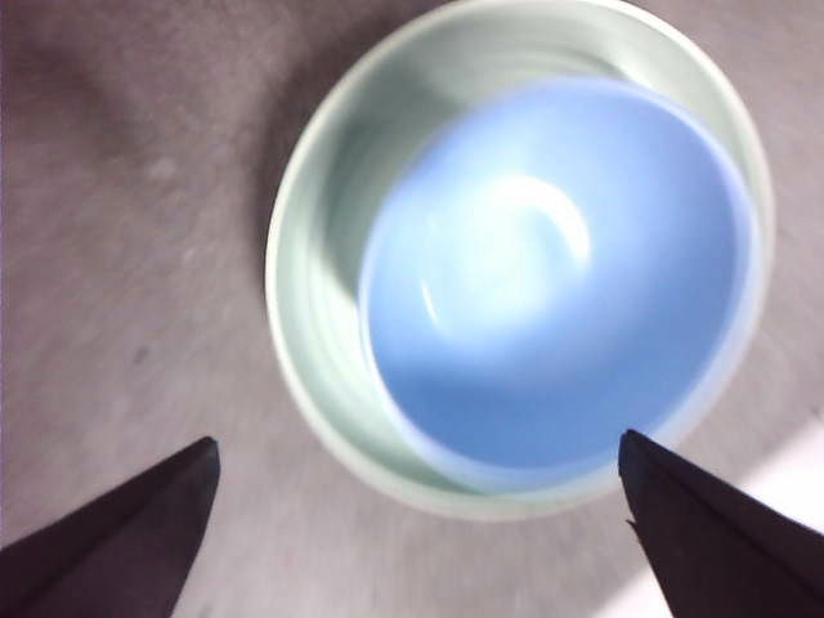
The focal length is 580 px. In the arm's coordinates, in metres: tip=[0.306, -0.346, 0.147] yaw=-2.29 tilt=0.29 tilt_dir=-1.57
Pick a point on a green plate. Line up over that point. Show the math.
Green plate: at (323, 283)
Where the gripper would land: (378, 365)
Gap right in the picture ≈ -0.015 m
Gap up in the picture ≈ 0.023 m
Picture right, in the arm's axes = (cos(yaw), sin(yaw)) = (cos(-2.29), sin(-2.29)) = (-0.659, -0.752)
Picture up, in the arm's axes = (-sin(yaw), cos(yaw)) = (0.752, -0.659)
Move = gap right × picture right + gap up × picture up = -0.015 × (-0.659, -0.752) + 0.023 × (0.752, -0.659) = (0.027, -0.004) m
Goal = tip + move = (0.306, -0.346) + (0.027, -0.004) = (0.333, -0.350) m
Length of the move = √(0.027² + (-0.004)²) = 0.027 m
Lined up already (within 0.02 m)? 0.027 ≥ 0.02, so no
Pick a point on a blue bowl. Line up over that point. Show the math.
Blue bowl: at (552, 271)
Where the gripper would land: (378, 365)
Gap right in the picture ≈ 0.078 m
Gap up in the picture ≈ 0.025 m
Picture right, in the arm's axes = (cos(yaw), sin(yaw)) = (cos(-2.29), sin(-2.29)) = (-0.659, -0.752)
Picture up, in the arm's axes = (-sin(yaw), cos(yaw)) = (0.752, -0.659)
Move = gap right × picture right + gap up × picture up = 0.078 × (-0.659, -0.752) + 0.025 × (0.752, -0.659) = (-0.033, -0.075) m
Goal = tip + move = (0.306, -0.346) + (-0.033, -0.075) = (0.273, -0.421) m
Length of the move = √((-0.033)² + (-0.075)²) = 0.082 m
Lined up already (within 0.02 m)? 0.082 ≥ 0.02, so no
